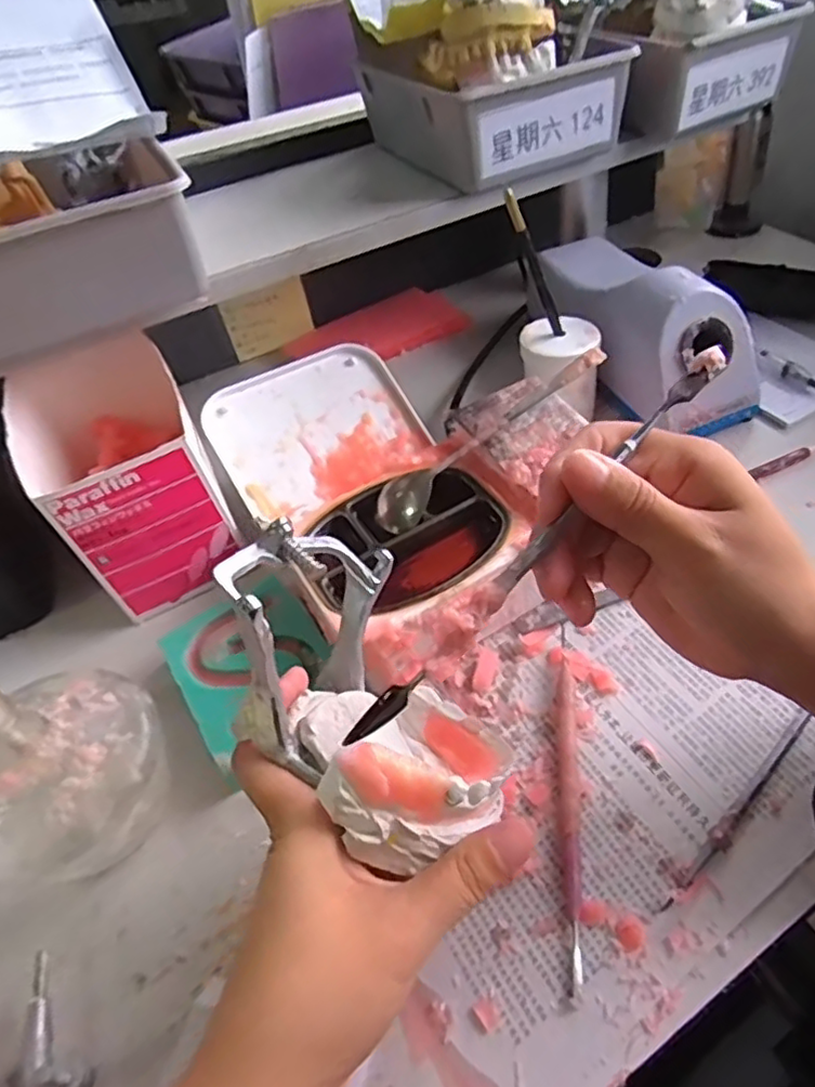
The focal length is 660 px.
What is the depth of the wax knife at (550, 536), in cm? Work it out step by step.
Edges: (723, 348), (352, 744)
Actual span parallel to the image plane ≈ 18.9 cm
Apparent span = √((723 - 352)² + (744 - 348)²) = 543 px
Distance from the camera = focal length · actual span / apparent span = 660 · 18.9 / 543 = 23.0 cm
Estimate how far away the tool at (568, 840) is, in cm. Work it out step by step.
Edges: (564, 637), (571, 998)
Actual span parallel to the image plane ≈ 17.1 cm
Apparent span = √((571 - 564)² + (998 - 637)²) = 361 px
Distance from the camera = focal length · actual span / apparent span = 660 · 17.1 / 361 = 31.3 cm
